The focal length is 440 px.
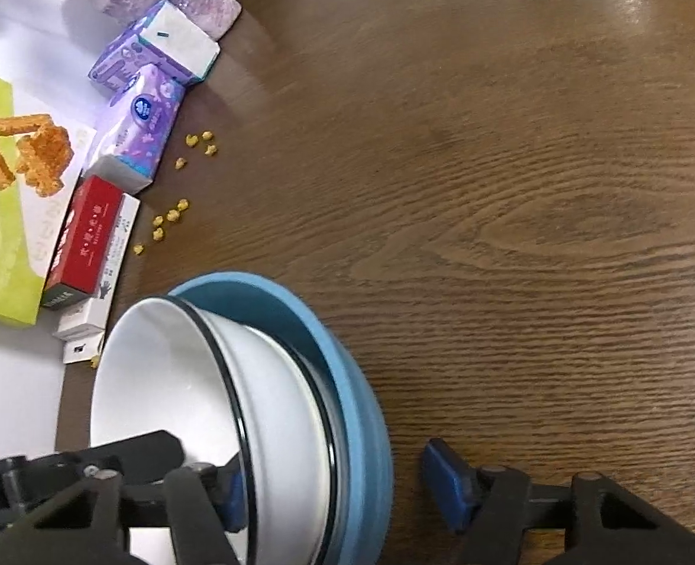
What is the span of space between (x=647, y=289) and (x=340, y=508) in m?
0.140

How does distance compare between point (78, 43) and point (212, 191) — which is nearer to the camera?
point (212, 191)

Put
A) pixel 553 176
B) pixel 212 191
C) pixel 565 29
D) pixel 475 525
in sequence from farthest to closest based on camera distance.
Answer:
pixel 212 191
pixel 565 29
pixel 553 176
pixel 475 525

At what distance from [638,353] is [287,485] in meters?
0.134

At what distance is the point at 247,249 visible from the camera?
0.897ft

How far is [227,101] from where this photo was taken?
379 millimetres

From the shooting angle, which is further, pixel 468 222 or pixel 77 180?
pixel 77 180

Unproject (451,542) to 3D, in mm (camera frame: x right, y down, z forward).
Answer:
(41, 99, 145)

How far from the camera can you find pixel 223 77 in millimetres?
410

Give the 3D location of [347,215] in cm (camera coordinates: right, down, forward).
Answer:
(0.0, -3.7, 23.9)

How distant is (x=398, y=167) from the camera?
234 mm

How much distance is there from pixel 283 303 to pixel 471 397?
0.088m

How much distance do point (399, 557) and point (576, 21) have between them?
0.308 metres

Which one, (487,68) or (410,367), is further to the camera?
(487,68)

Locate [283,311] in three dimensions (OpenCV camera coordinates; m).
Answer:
(-0.019, 0.008, 0.128)

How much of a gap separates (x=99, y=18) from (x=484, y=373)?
63.2cm

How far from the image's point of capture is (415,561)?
0.148m

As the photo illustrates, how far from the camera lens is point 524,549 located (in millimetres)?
120

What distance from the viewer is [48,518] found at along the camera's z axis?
0.058m

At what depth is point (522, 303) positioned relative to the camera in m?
0.171

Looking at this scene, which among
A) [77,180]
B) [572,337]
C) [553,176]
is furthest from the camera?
[77,180]

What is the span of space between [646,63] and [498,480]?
23.1 centimetres

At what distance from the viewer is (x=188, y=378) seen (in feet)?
0.513
